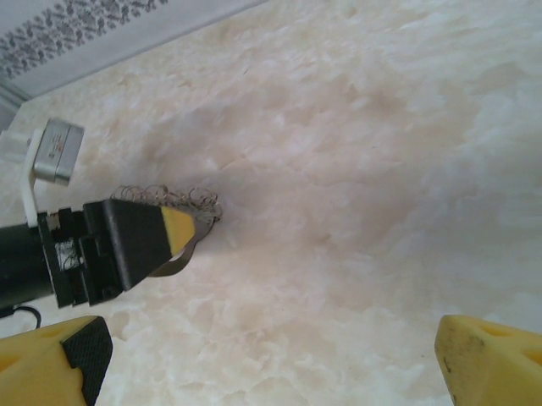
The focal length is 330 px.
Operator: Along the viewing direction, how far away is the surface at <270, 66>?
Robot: roughly 38.0 cm
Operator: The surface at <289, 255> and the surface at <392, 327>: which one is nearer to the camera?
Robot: the surface at <392, 327>
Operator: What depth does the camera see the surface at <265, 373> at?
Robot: roughly 23.2 cm
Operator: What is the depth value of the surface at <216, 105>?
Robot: roughly 39.5 cm
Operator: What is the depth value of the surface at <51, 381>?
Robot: roughly 7.1 cm
